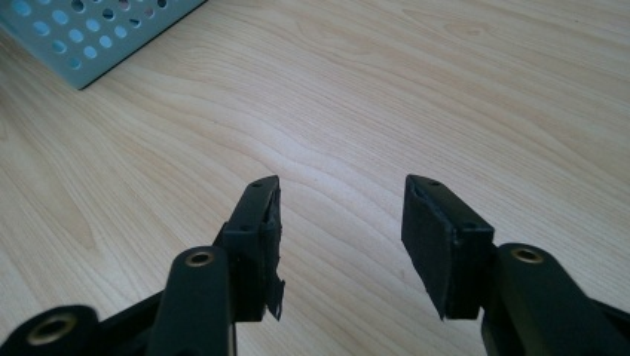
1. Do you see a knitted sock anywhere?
nope
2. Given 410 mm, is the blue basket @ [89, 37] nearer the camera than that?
yep
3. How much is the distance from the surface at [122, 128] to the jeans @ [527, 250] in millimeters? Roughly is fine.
no jeans in view
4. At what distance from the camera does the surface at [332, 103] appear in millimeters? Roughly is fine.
approx. 237 mm
